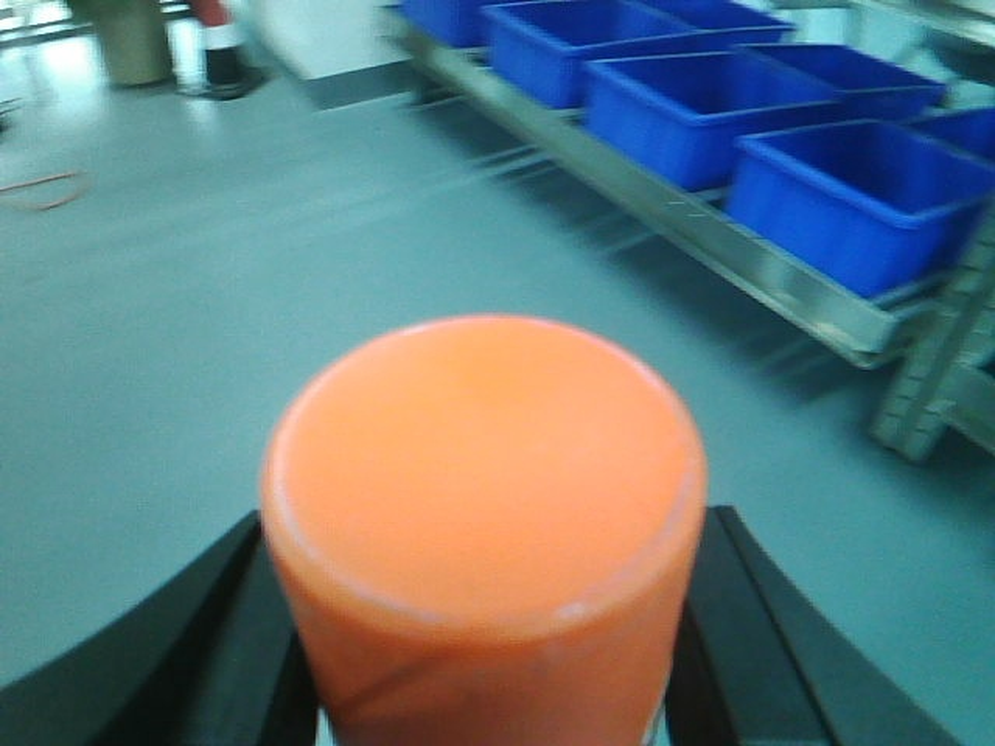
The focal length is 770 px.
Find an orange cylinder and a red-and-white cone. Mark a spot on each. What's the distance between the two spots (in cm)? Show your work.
Orange cylinder: at (485, 481), depth ≈ 8.7 cm
Red-and-white cone: at (229, 78), depth ≈ 258.4 cm
Gap across the image ≈ 121.9 cm
Depth gap = 258.4 - 8.7 = 249.7 cm
Distance = √(gap across the image² + depth gap²) = √(121.9² + 249.7²) = 277.9 cm
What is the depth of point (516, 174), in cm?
229.7
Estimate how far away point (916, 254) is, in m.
1.305
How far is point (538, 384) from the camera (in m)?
0.099
